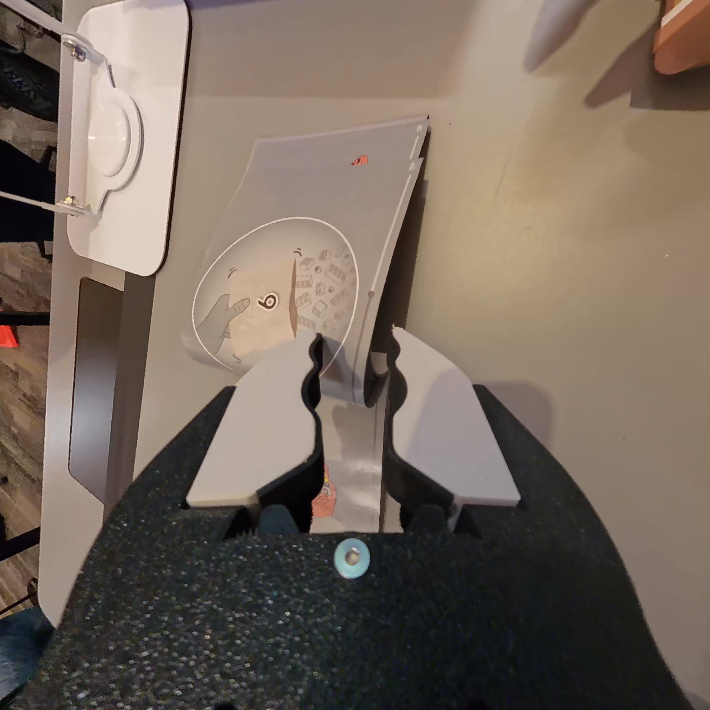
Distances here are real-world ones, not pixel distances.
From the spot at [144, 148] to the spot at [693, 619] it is 48 cm.
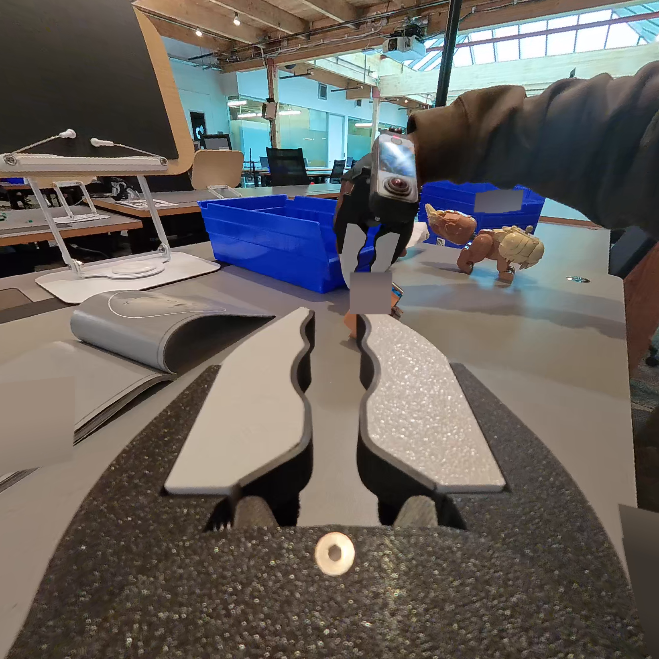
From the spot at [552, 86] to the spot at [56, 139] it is 61 cm.
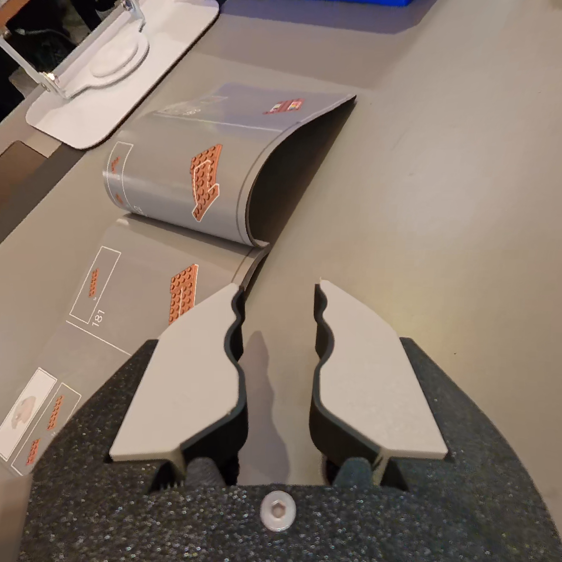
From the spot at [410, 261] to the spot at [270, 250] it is 9 cm.
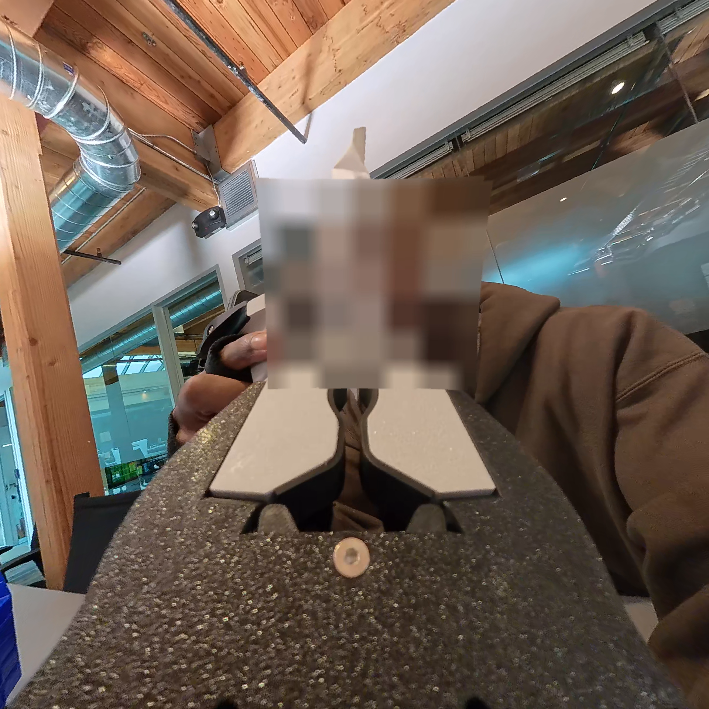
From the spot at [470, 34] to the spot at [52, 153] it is 300 cm.
